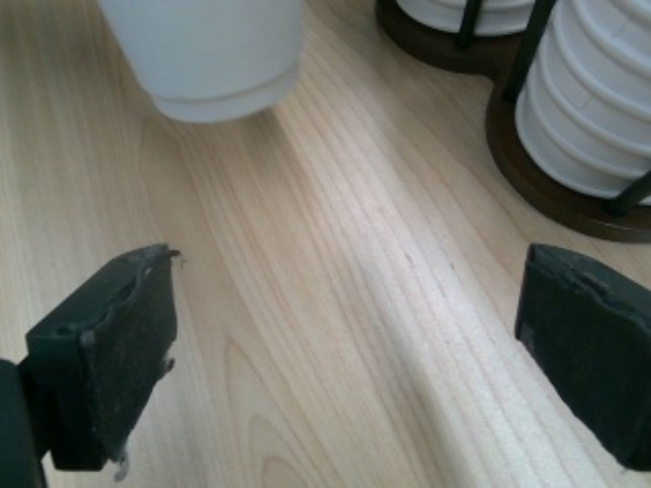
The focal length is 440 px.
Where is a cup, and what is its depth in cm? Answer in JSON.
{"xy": [210, 49], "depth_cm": 14.1}
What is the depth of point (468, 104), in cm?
20.9
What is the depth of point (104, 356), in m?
0.066
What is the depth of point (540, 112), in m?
0.167
